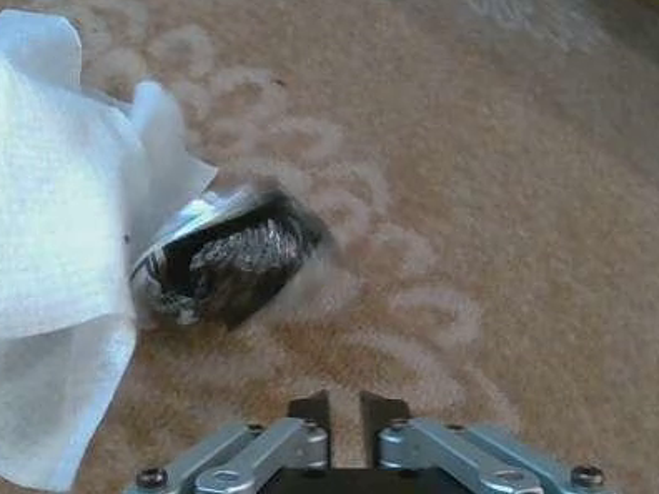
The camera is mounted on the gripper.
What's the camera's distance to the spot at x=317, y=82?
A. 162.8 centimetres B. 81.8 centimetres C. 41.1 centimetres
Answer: C.
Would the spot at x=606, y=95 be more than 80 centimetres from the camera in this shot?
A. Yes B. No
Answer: B.
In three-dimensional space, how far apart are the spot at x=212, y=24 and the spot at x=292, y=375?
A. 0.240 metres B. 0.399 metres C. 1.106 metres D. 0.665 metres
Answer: A.
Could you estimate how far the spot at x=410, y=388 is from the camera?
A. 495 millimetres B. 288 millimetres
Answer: B.
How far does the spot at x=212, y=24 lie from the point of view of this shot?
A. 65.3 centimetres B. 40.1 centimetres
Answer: B.
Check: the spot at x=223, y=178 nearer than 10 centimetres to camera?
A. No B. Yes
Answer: A.
